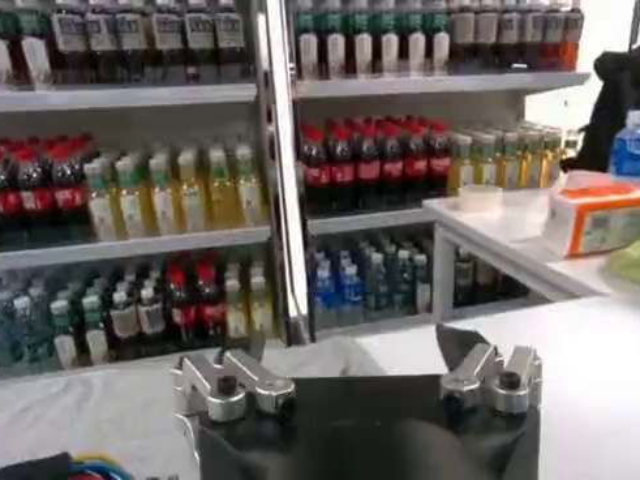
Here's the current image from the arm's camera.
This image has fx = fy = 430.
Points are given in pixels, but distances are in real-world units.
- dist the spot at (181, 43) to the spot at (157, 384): 0.921 metres.
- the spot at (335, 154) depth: 1.172 metres.
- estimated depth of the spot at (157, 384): 0.397 metres.
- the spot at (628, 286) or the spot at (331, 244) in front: The spot at (628, 286).
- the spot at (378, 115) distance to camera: 1.469 metres.
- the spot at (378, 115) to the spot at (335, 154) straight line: 0.388 metres.
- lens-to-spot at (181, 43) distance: 1.066 metres.
